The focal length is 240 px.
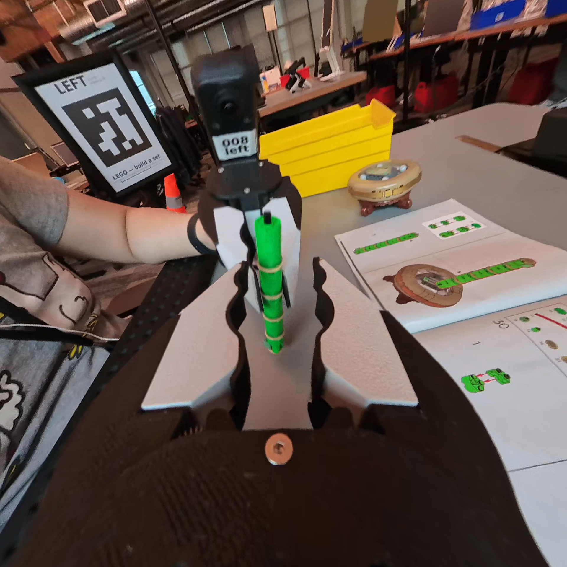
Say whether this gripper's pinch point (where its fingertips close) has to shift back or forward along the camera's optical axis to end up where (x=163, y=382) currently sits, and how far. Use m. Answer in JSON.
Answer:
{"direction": "back", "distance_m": 0.085}

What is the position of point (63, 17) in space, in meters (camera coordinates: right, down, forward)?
(-4.129, -5.000, 4.468)

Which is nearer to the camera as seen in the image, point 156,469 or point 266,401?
point 156,469

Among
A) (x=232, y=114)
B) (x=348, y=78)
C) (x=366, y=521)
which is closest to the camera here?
(x=366, y=521)

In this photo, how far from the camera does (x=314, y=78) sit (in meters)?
2.13

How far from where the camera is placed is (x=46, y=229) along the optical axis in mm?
313

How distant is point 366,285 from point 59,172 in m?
4.39

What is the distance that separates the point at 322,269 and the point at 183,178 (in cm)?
360.4

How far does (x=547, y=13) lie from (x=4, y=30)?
7983 millimetres

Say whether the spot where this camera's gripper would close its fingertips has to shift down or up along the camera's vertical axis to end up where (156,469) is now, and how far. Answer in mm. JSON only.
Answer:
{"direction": "down", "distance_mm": 50}

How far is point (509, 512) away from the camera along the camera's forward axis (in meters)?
0.04

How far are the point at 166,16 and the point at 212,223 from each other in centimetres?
762.7

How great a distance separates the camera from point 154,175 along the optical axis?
2.579ft

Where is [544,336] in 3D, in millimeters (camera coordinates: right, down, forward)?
(194, 39, 177)

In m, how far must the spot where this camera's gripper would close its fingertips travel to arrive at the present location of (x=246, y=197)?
0.10

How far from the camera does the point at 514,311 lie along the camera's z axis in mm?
198

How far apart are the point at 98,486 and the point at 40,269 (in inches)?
13.31

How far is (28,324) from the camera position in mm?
237

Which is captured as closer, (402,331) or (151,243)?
(402,331)

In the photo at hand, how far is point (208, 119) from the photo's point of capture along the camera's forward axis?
0.623ft

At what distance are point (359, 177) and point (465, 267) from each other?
20.9 cm

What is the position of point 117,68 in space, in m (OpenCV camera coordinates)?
(-0.443, -0.575, 0.637)

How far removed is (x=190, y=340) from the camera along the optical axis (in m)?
0.08

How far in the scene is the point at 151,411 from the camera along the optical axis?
6.1 cm

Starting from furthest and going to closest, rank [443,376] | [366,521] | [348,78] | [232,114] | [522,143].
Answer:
[348,78], [522,143], [232,114], [443,376], [366,521]

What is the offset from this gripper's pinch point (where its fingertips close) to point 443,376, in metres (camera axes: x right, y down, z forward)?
(0.048, 0.040, -0.084)
